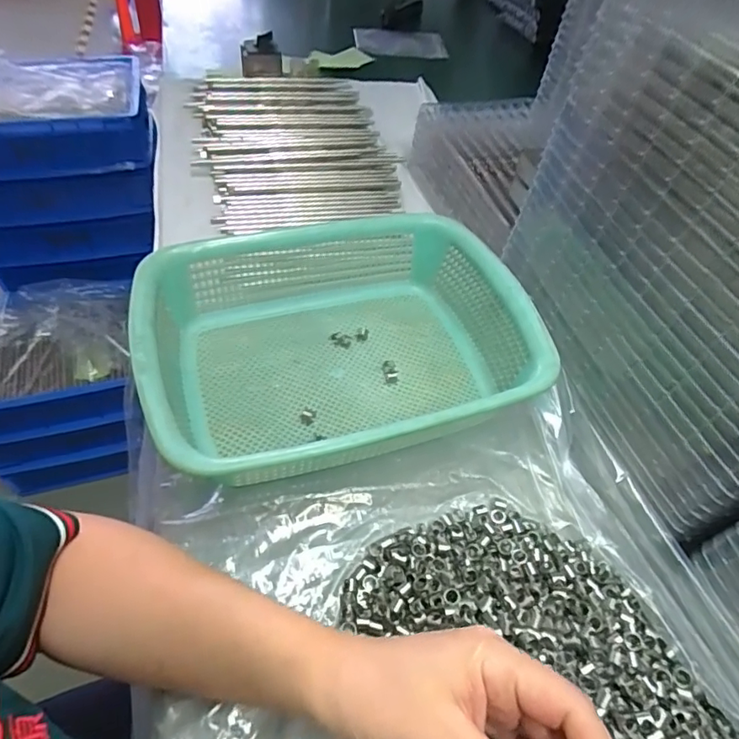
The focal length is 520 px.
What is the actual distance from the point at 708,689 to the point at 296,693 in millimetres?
248

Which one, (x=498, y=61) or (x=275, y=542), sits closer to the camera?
(x=275, y=542)

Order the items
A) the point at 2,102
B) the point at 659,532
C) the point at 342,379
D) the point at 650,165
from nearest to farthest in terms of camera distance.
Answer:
the point at 650,165, the point at 659,532, the point at 342,379, the point at 2,102

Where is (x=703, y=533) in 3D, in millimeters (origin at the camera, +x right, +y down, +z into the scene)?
(209, 103, 328)

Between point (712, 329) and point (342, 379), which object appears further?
point (342, 379)

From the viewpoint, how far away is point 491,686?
21.3 cm

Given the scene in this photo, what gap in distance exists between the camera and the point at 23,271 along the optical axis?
1187mm

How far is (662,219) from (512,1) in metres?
0.984

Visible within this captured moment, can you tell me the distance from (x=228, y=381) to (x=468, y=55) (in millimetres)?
1089

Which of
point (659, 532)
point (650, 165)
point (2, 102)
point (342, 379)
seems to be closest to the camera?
point (650, 165)

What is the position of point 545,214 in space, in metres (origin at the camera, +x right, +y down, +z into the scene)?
(0.140, -0.123, 0.414)

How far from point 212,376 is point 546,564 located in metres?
0.295

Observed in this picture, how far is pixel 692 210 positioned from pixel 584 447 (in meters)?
0.182

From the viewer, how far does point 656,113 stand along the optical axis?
0.987 feet

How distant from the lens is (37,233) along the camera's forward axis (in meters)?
1.132

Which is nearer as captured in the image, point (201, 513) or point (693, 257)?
point (693, 257)

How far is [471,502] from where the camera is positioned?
39.2 cm

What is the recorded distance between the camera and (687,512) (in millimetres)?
325

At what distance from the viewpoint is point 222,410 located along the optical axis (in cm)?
42.5

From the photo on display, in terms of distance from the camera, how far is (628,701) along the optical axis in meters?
0.287

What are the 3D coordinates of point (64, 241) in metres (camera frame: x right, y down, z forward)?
(-0.676, -0.284, 1.159)

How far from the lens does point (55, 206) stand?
1.090m

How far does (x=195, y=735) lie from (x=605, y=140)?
43.4cm
